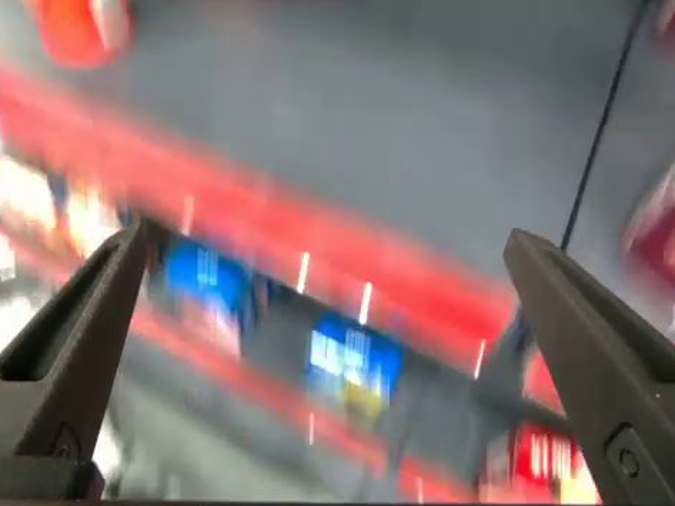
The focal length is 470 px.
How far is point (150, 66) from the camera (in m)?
0.29
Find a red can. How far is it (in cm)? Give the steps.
Position in the image: (76, 29)
Edge pixels: (40, 34), (132, 34)
Size in the image = 132 - 40 = 92 px
True size ≈ 6.0 cm
Depth = focal length × true size / size in the image = 470 × 6.0 / 92 = 30.7 cm
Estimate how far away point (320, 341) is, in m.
0.51
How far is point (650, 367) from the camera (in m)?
0.08
